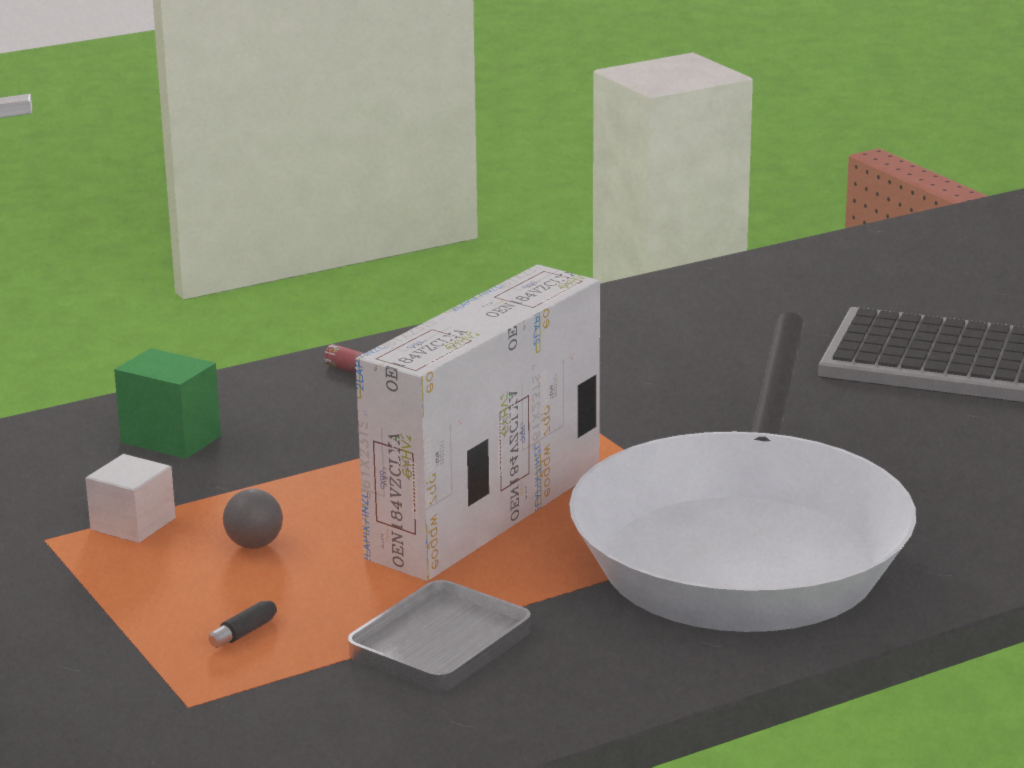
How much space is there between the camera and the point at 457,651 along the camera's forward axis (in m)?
1.52

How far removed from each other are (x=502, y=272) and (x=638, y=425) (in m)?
2.86

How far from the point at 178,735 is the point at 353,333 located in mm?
2986

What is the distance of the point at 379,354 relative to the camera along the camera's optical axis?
1.58 meters

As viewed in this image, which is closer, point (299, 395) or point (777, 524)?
point (777, 524)

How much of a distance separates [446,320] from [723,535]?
252 millimetres

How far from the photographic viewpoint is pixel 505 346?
63.78 inches

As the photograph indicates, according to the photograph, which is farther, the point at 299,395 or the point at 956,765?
the point at 956,765

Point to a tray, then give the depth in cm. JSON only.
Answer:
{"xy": [439, 635], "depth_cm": 153.8}

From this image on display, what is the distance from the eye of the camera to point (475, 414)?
1.61 meters

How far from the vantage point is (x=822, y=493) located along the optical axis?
1.69 m

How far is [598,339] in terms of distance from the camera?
1720 mm

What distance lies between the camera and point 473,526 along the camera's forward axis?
1641mm

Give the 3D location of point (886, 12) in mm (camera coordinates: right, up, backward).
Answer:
(1044, 1035, -6450)

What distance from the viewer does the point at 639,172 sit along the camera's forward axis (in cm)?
392.5

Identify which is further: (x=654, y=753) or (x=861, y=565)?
(x=861, y=565)

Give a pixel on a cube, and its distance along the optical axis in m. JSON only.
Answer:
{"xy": [130, 498], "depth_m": 1.653}

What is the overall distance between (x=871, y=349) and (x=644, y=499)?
0.33 meters

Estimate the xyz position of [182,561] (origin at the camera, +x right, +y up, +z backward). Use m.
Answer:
(-0.234, -0.126, -1.642)
